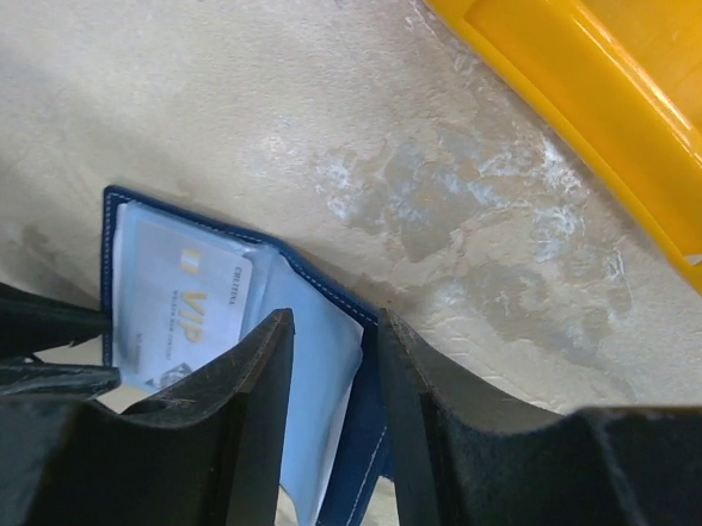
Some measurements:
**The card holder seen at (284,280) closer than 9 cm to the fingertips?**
Yes

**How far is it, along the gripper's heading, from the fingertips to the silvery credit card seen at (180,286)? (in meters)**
It's 0.037 m.

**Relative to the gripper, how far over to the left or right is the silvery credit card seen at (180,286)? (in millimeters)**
Probably 65 mm left.

